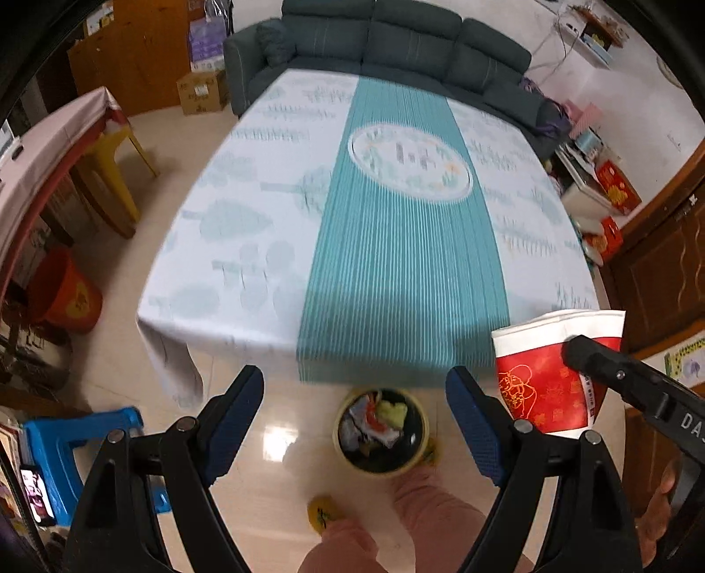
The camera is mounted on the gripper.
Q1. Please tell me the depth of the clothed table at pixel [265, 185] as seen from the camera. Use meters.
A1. The camera is 0.299 meters from the clothed table at pixel [265, 185].

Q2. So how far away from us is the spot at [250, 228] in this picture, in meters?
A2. It's about 0.270 meters away.

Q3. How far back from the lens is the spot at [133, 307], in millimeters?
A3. Somewhere near 824 millimeters.

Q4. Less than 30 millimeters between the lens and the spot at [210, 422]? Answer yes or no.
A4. No

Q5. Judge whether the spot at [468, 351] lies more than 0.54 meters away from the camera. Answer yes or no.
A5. No

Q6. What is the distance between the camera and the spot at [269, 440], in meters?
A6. 0.742 meters, roughly.

